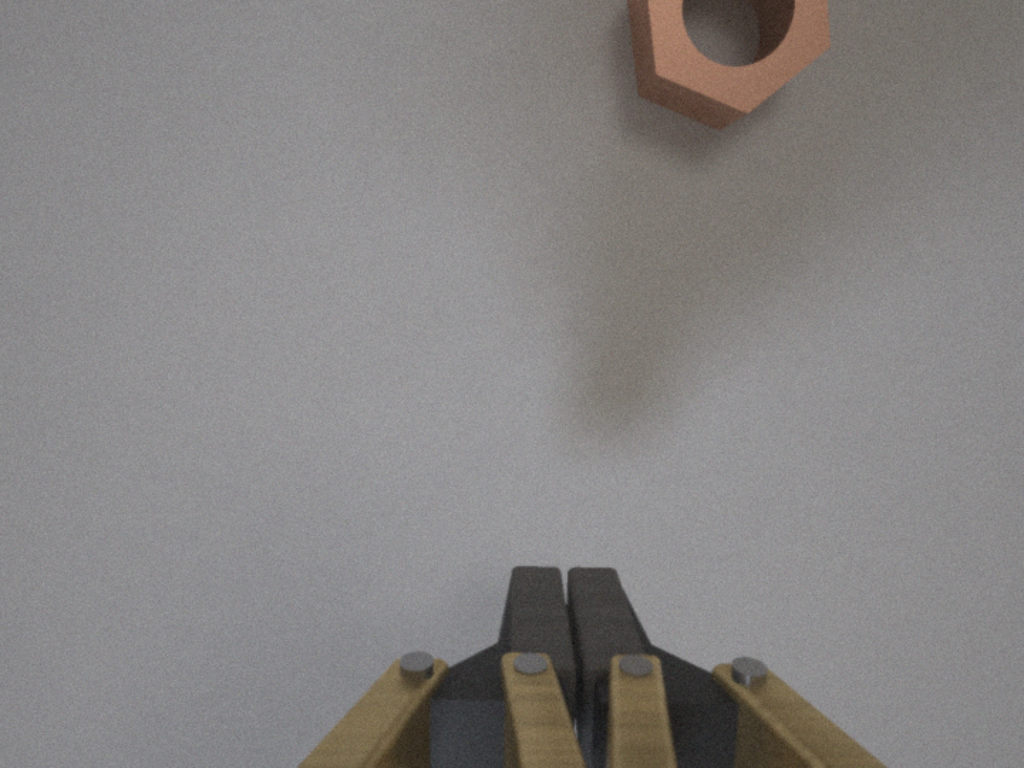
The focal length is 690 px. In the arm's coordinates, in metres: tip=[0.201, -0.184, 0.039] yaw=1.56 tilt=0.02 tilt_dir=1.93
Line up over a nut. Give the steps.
Nut: at (708, 83)
Going straight down, the gripper lands at: (549, 537)
Offset right in the image ≈ 0.026 m
Offset up in the image ≈ 0.095 m
Image right, in the arm's axes = (cos(yaw), sin(yaw)) = (cos(1.56), sin(1.56)) = (0.011, 1.000)
Image up, in the arm's axes = (-sin(yaw), cos(yaw)) = (-1.000, 0.011)
Move = offset right × image right + offset up × image up = 0.026 × (0.011, 1.000) + 0.095 × (-1.000, 0.011) = (-0.095, 0.027) m
New position = tip + move = (0.201, -0.184) + (-0.095, 0.027) = (0.106, -0.157) m
Length of the move = √((-0.095)² + 0.027²) = 0.099 m
Lined up before moving (within 0.02 m)? 0.099 ≥ 0.02, so no
